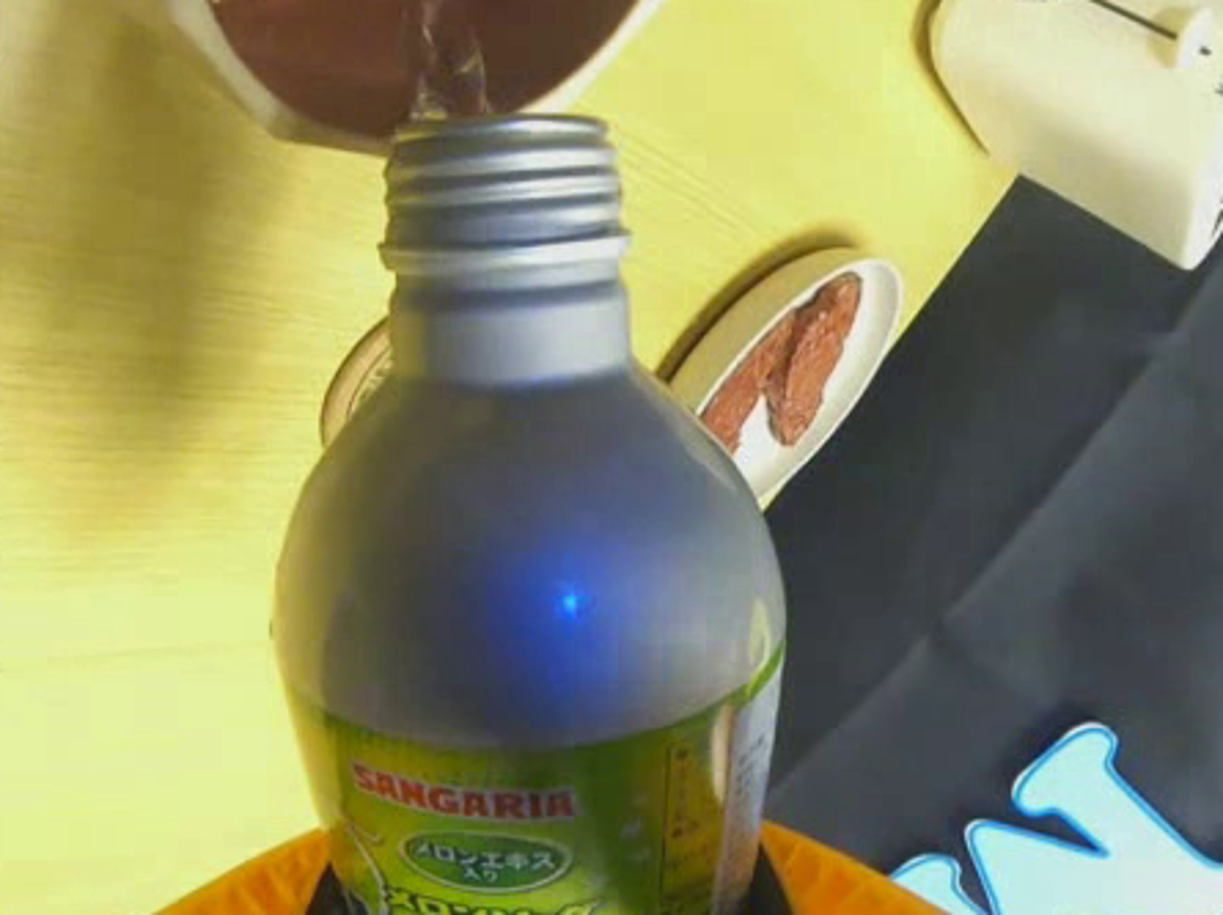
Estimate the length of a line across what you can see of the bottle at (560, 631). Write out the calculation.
Actual size ≈ 5.7 cm
Opposite edges: (276, 631), (781, 631)
Size in the image = 781 − 276 = 505 px
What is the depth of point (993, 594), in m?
0.677
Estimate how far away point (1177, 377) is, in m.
0.597
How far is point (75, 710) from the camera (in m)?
0.355
